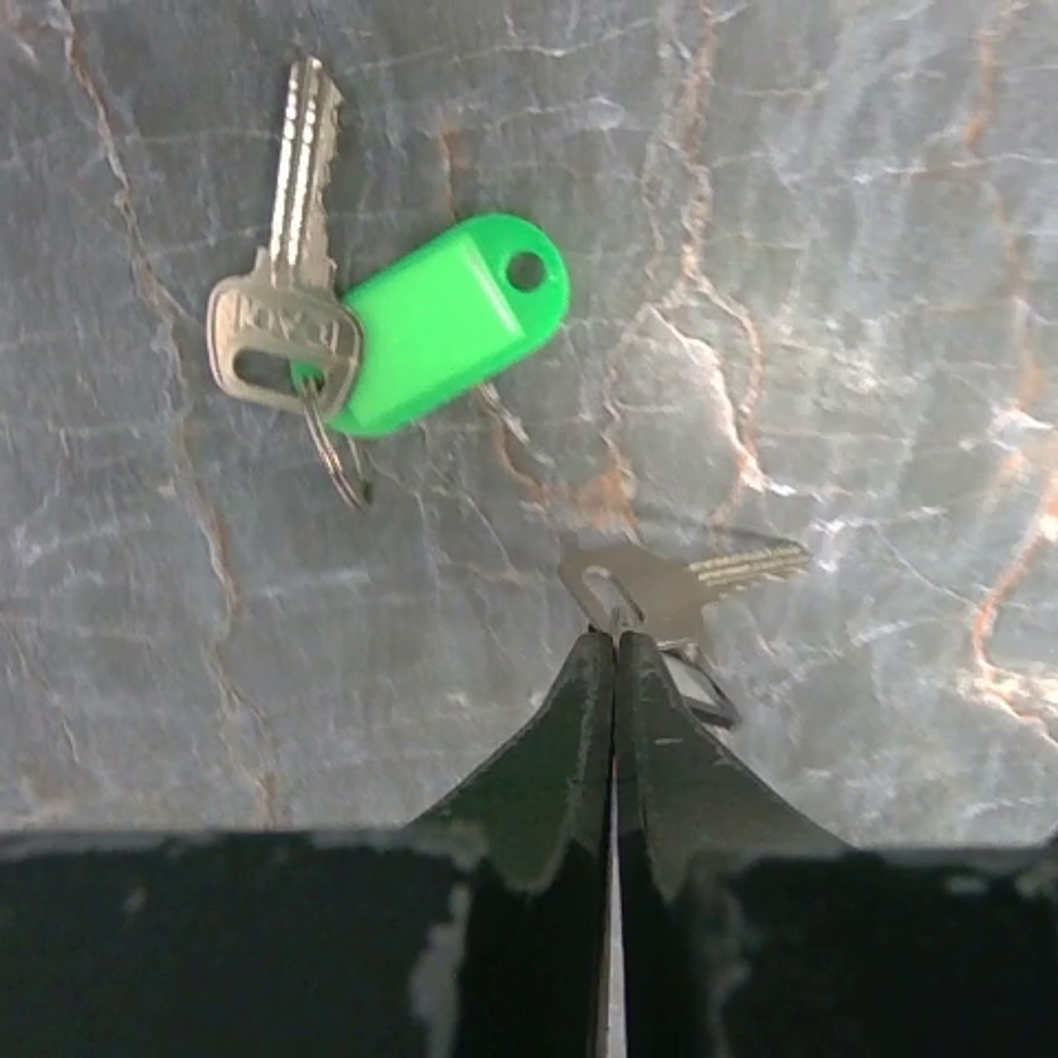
What's the end-to-end length of the green key (centimetres)? No need to be exact.
Answer: 4 cm
What's the grasp width for the green key (centimetres)? No need to be exact.
Answer: 2 cm
